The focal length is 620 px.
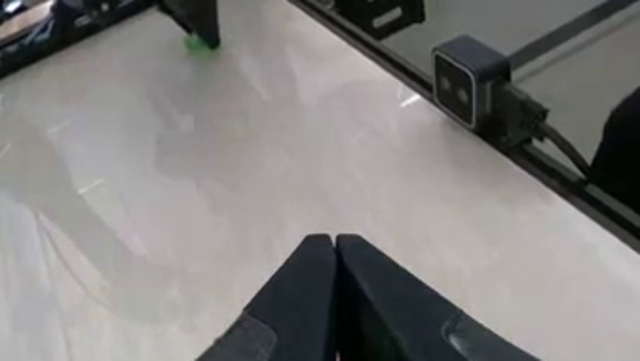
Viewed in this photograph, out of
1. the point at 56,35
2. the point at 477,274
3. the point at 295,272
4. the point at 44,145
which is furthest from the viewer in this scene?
the point at 56,35

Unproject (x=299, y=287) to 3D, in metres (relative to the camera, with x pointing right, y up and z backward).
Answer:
(-0.003, -0.014, -0.083)

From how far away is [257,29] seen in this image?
0.620 meters

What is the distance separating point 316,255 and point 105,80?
57.4cm

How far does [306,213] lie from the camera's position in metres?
0.410

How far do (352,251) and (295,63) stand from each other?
0.470 meters

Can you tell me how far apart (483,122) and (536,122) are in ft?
0.125

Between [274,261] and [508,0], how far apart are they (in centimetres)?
168.7

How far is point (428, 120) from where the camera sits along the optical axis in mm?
450

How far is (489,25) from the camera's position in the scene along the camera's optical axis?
177.4 centimetres

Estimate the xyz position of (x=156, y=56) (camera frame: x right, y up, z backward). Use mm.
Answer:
(-172, 131, -633)

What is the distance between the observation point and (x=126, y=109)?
56.3 centimetres

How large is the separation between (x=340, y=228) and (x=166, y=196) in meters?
0.143

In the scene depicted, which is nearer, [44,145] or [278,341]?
[278,341]

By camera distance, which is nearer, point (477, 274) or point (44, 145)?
point (477, 274)

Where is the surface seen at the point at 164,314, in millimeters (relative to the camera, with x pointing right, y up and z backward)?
(-96, -82, -374)

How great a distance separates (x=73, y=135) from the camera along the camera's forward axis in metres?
0.549

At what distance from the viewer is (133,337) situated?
36.5 cm

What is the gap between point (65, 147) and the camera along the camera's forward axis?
53.9 cm

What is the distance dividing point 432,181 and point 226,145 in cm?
16.8

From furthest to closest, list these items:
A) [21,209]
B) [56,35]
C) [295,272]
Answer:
[56,35] > [21,209] > [295,272]

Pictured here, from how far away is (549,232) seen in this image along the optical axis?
35.9cm

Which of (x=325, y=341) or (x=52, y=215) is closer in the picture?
(x=325, y=341)
